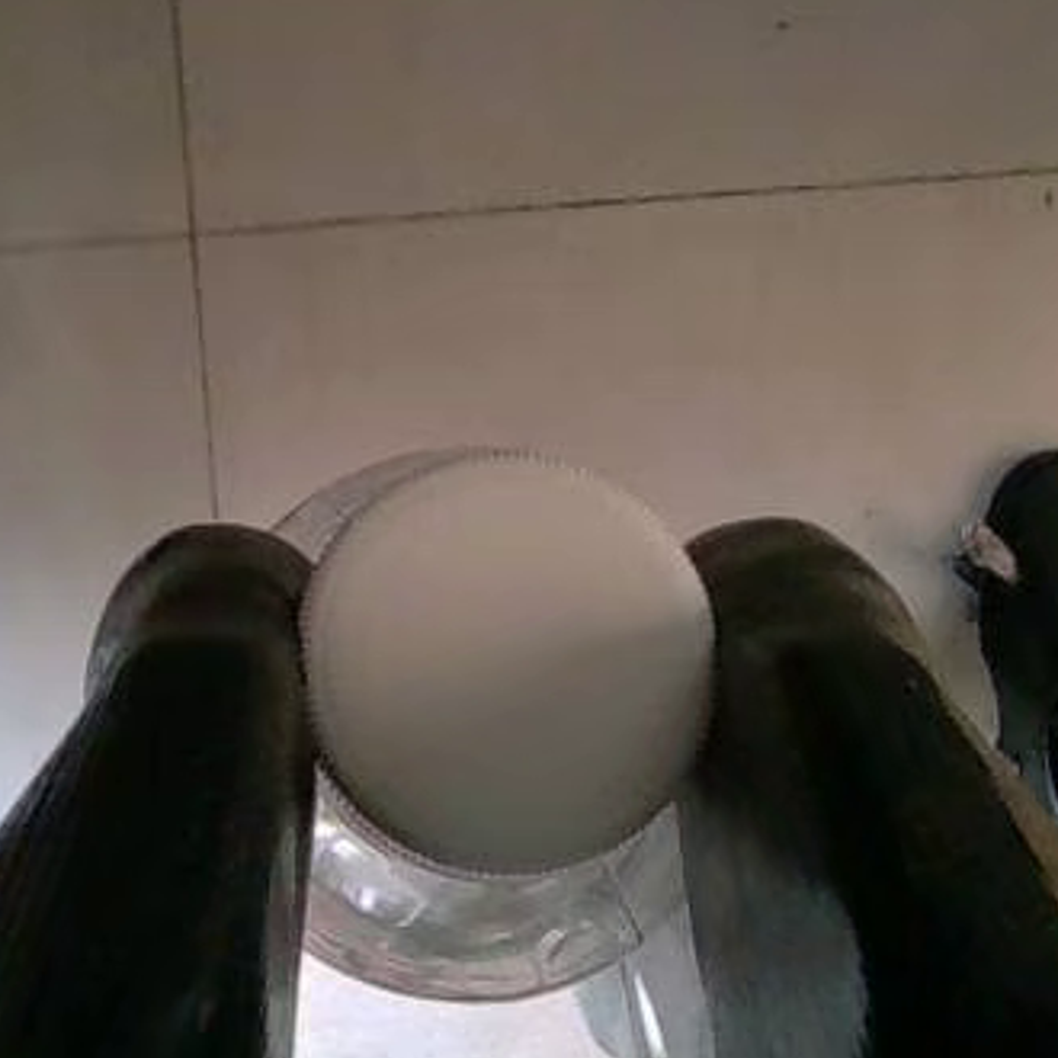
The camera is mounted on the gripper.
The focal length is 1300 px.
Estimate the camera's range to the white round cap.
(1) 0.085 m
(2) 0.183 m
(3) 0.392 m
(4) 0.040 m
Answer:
(1)
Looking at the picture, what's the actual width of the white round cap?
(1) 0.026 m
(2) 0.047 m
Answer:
(1)
